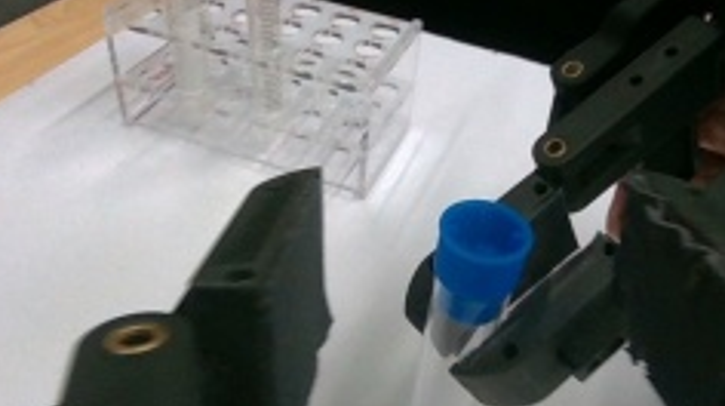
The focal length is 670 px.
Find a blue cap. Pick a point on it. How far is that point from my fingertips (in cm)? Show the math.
Where the fingertips would meet: at (468, 245), depth ≈ 11.4 cm
Blue cap: at (486, 235), depth ≈ 12.2 cm
Forward = object depth - fingertip depth = 12.2 - 11.4 = 0.8 cm
Right of the fingertips ≈ 0.4 cm
Down from the fingertips ≈ -0.1 cm
Straight-line distance = √(forward² + right² + down²) = √(0.8² + 0.4² + (-0.1)²) = 0.9 cm
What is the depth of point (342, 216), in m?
0.357
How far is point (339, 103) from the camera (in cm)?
34.0
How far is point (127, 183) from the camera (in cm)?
35.7
